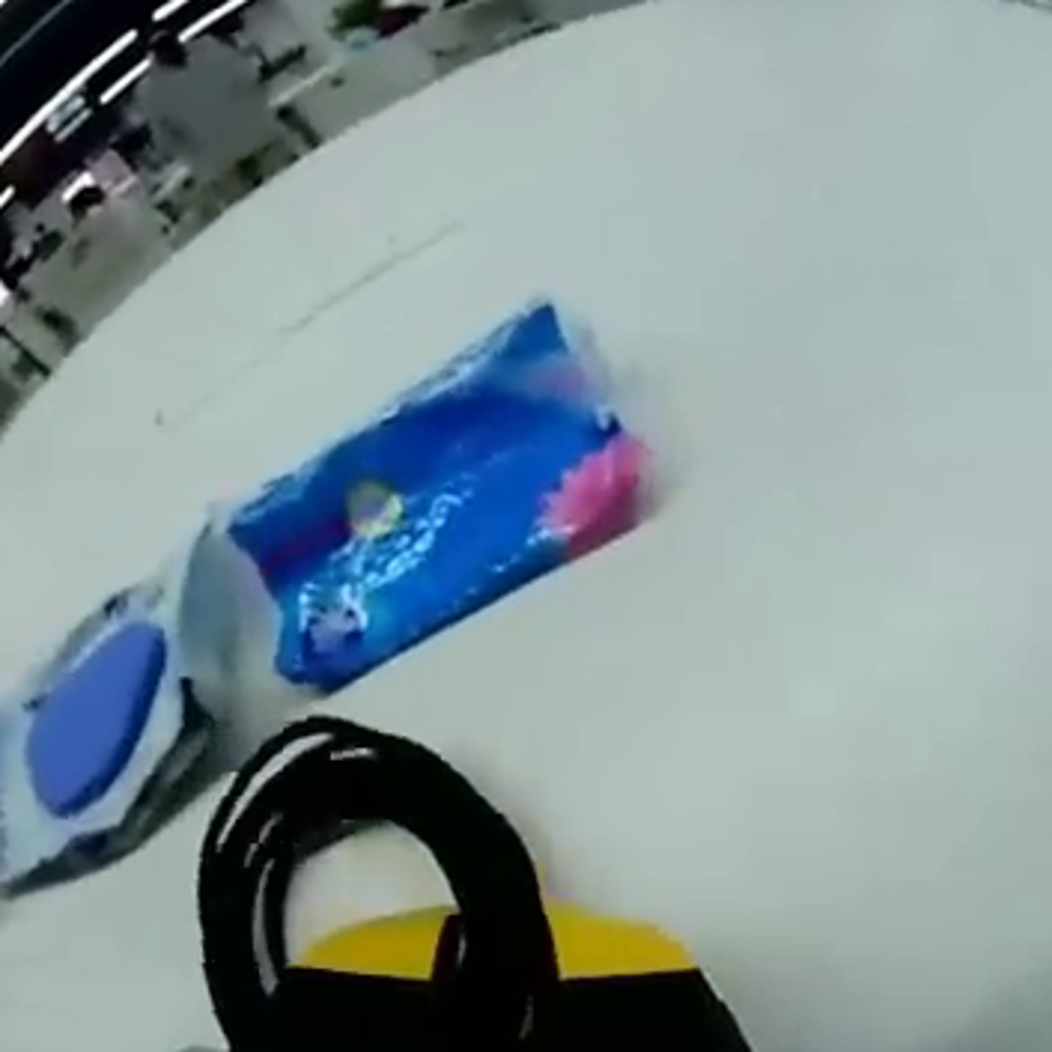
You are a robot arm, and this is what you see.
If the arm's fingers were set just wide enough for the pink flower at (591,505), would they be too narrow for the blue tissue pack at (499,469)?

yes

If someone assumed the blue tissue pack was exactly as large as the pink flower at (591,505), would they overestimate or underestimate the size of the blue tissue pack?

underestimate

